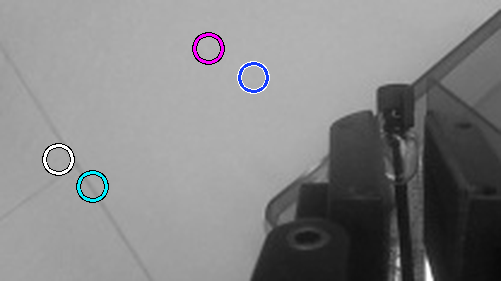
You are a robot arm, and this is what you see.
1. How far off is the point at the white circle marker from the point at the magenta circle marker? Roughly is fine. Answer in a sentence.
The 3D distance between the point at the magenta circle marker and the point at the white circle marker comes to 8 cm.
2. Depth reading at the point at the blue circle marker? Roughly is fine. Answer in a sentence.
The camera sees the point at the blue circle marker at a depth of 22 cm.
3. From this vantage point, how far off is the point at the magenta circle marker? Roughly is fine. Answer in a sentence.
The point at the magenta circle marker sits 24 cm from the camera.
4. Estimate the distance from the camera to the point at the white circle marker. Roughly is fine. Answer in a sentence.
The distance from the camera to the point at the white circle marker is 23 cm.
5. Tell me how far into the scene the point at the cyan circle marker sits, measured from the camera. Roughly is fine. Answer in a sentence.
The z-distance from the camera to the point at the cyan circle marker is 22 cm.
